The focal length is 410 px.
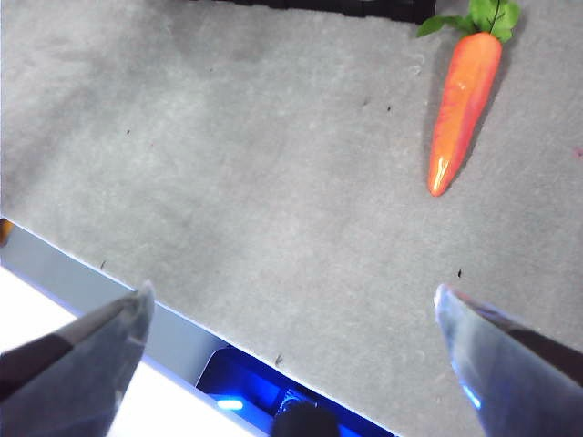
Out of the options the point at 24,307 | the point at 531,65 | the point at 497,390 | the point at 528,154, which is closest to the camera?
the point at 497,390

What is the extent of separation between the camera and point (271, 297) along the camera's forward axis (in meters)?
0.36

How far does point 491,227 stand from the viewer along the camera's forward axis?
12.78 inches

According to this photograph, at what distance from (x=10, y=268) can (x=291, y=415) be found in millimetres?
517

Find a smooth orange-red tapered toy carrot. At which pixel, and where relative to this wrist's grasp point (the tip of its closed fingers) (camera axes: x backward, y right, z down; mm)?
(462,107), offset (-200, 132, -114)

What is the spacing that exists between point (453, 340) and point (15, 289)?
501 mm

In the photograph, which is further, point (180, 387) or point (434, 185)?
point (180, 387)

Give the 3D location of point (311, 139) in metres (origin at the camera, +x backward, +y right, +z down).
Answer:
(-0.400, 0.013, -0.076)

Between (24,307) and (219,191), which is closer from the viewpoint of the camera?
(219,191)

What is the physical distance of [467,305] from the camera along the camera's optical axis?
116 millimetres

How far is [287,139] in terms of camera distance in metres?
0.41

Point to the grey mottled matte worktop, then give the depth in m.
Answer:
(255,172), 0.407 m

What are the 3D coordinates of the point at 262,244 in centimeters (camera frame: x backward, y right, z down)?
(-38.1, -3.4, 2.5)

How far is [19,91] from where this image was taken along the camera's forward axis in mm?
568

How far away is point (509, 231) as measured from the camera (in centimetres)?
31.9

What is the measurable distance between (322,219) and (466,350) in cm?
25.9

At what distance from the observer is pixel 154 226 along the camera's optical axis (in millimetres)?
424

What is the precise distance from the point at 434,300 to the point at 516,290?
58 millimetres

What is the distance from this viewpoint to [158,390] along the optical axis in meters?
0.37
